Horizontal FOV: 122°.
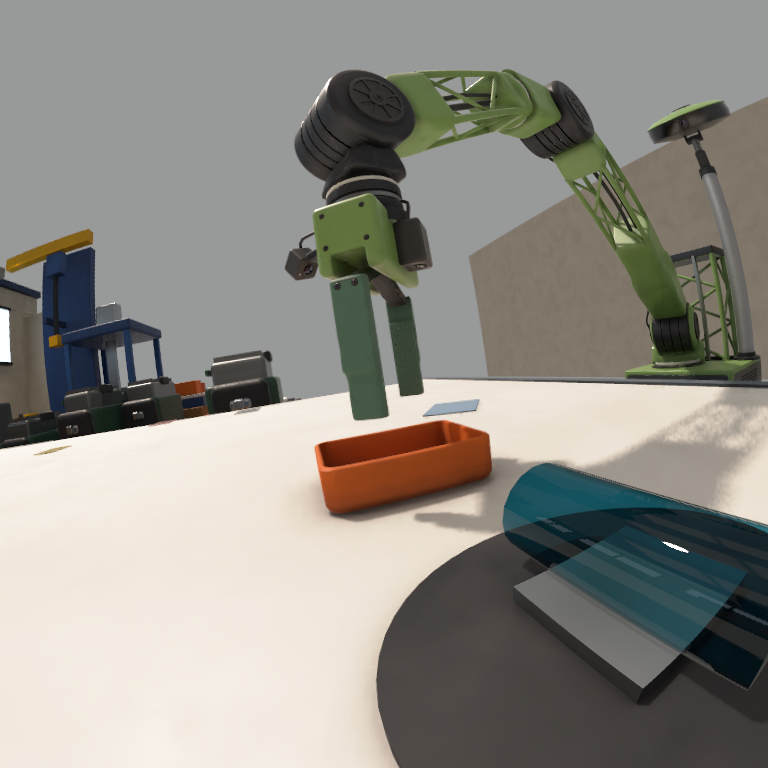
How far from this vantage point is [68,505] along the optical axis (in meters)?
0.278

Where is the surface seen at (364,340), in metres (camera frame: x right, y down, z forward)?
(-0.012, -0.027, 0.220)

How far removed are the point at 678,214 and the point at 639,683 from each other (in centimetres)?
724.4

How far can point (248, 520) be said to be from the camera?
24.0 centimetres

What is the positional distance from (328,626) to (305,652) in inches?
0.67

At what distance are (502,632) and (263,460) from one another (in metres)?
0.395

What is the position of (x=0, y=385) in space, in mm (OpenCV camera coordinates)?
(-9111, 36, 5033)

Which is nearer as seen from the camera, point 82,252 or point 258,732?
point 258,732

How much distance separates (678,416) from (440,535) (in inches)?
12.18

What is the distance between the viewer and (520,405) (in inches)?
21.49

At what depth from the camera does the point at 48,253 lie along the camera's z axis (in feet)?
14.531

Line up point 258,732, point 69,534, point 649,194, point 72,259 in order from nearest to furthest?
point 258,732
point 69,534
point 649,194
point 72,259

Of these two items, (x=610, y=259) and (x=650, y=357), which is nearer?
(x=650, y=357)

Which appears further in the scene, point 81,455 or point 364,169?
point 81,455

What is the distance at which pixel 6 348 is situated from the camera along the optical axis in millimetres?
5203

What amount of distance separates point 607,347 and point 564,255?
95.15 inches

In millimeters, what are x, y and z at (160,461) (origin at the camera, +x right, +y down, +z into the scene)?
(-358, 124, 490)

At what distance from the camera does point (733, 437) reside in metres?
0.197

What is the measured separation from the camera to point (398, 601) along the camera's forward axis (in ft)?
0.435

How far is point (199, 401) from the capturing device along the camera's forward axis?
21.418 ft

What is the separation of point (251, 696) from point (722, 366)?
1.047m

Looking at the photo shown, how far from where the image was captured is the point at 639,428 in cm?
29.4

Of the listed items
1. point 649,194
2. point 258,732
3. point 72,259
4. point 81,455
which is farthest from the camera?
point 72,259
